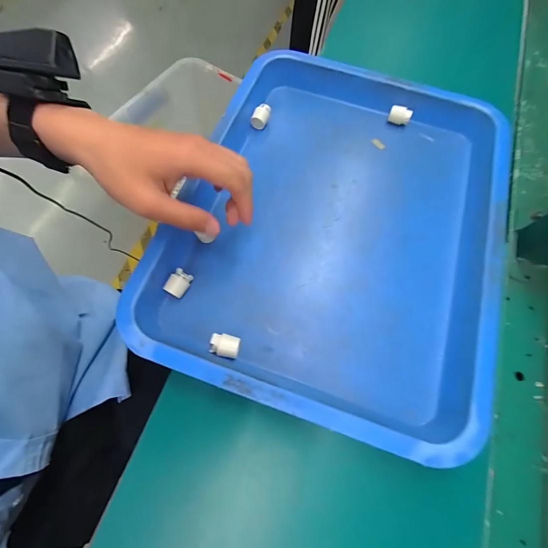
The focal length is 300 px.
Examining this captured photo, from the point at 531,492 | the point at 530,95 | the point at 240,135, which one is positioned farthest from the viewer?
the point at 530,95

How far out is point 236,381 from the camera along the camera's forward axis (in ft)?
0.83

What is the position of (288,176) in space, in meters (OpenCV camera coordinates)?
(0.019, -0.123, 0.376)

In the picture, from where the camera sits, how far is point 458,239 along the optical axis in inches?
13.25

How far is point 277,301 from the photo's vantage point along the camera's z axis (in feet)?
1.03

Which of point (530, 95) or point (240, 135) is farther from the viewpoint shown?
point (530, 95)

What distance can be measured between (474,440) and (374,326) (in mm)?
120

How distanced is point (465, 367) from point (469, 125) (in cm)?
31.2

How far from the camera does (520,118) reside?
42.5 cm

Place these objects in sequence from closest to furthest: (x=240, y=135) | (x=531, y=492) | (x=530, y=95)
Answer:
(x=531, y=492) → (x=240, y=135) → (x=530, y=95)

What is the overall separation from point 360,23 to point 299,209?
98.7 centimetres

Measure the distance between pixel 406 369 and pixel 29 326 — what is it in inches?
13.71

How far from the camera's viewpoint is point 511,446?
27.2 centimetres

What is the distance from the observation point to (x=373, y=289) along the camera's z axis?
32.0cm

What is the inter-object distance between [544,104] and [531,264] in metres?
0.28

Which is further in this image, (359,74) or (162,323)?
(359,74)

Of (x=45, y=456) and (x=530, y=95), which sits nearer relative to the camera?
(x=45, y=456)

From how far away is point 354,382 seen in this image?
28.6 centimetres

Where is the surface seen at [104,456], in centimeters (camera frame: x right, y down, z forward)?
(-22.6, 24.3, 39.4)

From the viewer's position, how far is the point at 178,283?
0.30m

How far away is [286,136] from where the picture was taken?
0.41m

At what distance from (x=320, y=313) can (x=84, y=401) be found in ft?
0.97

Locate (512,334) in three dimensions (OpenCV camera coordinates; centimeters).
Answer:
(25.1, 6.4, 31.1)
